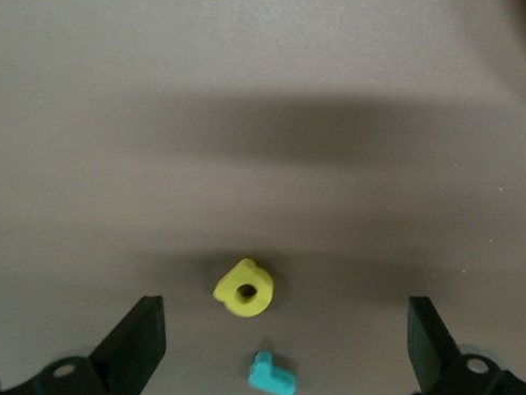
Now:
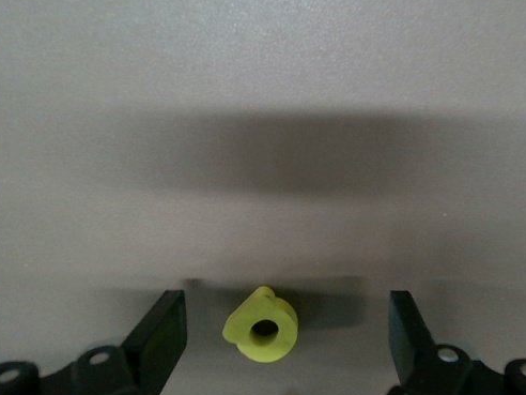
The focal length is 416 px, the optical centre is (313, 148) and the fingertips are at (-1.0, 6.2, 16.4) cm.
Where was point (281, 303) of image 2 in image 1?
[260, 272]
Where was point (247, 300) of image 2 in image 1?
[234, 268]
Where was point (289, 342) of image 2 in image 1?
[265, 301]
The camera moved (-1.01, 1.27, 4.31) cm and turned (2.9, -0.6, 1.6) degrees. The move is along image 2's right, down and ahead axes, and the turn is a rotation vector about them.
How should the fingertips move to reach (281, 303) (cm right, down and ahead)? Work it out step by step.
In image 1: (260, 272)
Lens distortion: small
Without the rotation = (260, 272) rotated by (-2.9, 0.6, -1.6) degrees = (267, 297)
Parallax in x = 267 - 281 = -14 px
Pixels from centre = 267 - 313 = -46 px
Depth = (focal length * move right - pixels from centre * move ahead) / parallax = (416 * (-1.01) - (-46) * 4.31) / (-14) = (-420.16 - (-198.26)) / (-14) = -221.9 / (-14) = 15.8 cm
Right of the camera = (x - centre x) * depth / focal length = (281 - 313) * 15.8 / 416 = -1.2 cm
Down from the camera = (y - centre y) * depth / focal length = (303 - 148) * 15.8 / 416 = 5.9 cm
Offset = (right, down, depth) - fingertips = (-1.2, 5.9, 15.8) - (-1.0, 6.2, 16.4) = (-0.2, -0.3, -0.6) cm
Between the fingers? yes
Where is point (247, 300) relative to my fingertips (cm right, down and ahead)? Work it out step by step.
In image 1: (234, 268)
Lens distortion: small
Without the rotation = (234, 268) rotated by (-2.9, 0.6, -1.6) degrees = (241, 293)
Parallax in y = 293 - 300 = -7 px, too small to triangulate
Depth by eye ≈ 16.0 cm
Right of the camera = (x - centre x) * depth / focal length = (247 - 313) * 16.0 / 416 = -2.5 cm
Down from the camera = (y - centre y) * depth / focal length = (300 - 148) * 16.0 / 416 = 5.8 cm
Offset = (right, down, depth) - fingertips = (-2.5, 5.8, 16.0) - (-1.0, 6.2, 16.4) = (-1.5, -0.4, -0.4) cm
Between the fingers? yes
